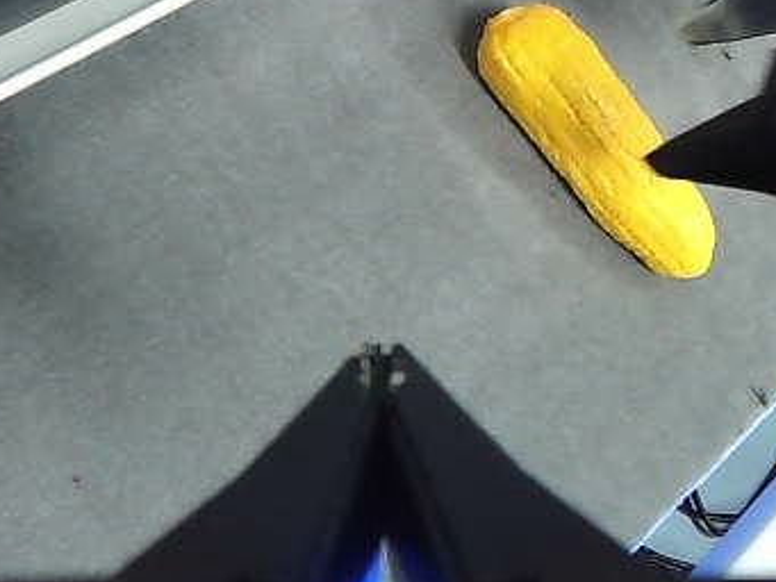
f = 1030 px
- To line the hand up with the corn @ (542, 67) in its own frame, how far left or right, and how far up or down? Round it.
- Right: 0.06 m, down: 0.04 m.
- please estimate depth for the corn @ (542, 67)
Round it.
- Around 0.42 m.
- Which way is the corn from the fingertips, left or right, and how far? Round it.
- Right: 0.06 m.
